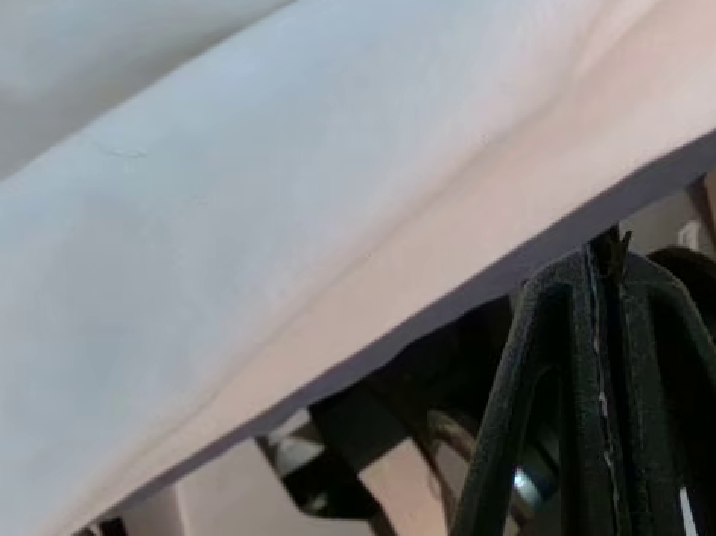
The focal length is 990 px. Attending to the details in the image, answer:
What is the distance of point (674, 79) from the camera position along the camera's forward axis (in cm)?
21.6

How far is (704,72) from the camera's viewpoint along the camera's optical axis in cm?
22.2

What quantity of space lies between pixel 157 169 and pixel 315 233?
0.075 feet

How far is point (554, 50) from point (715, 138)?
15.8cm

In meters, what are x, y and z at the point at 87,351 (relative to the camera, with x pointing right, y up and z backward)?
(-0.034, -0.011, -0.136)

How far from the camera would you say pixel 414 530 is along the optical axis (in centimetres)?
88.1

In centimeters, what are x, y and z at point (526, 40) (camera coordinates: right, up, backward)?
(2.7, 3.6, -15.6)

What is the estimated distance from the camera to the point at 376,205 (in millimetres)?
150

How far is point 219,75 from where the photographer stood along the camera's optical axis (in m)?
0.146

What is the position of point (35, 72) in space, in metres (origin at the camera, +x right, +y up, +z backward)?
(-0.044, 0.027, -0.149)

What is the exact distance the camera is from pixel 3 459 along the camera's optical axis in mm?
134

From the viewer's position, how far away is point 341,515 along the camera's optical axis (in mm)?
766

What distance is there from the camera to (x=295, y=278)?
0.146 meters

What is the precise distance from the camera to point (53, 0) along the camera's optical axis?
14.8 centimetres
